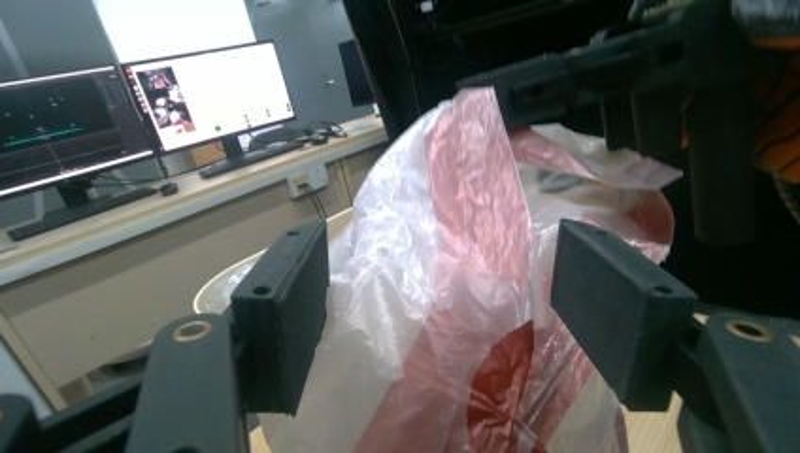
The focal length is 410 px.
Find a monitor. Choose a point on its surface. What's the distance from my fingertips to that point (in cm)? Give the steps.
Where the fingertips would meet: pixel (436, 253), depth: about 11.4 cm
Monitor: pixel (212, 93), depth: about 167.5 cm
Forward = object depth - fingertip depth = 167.5 - 11.4 = 156.1 cm
Right of the fingertips: about -78.7 cm
Down from the fingertips: about -55.4 cm
Distance = sqrt(forward^2 + right^2 + down^2) = sqrt(156.1^2 + (-78.7)^2 + (-55.4)^2) = 183.4 cm
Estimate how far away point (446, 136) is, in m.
0.164
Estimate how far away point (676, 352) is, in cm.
6.9
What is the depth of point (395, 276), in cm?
11.5
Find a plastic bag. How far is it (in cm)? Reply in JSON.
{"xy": [478, 206], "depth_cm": 14.0}
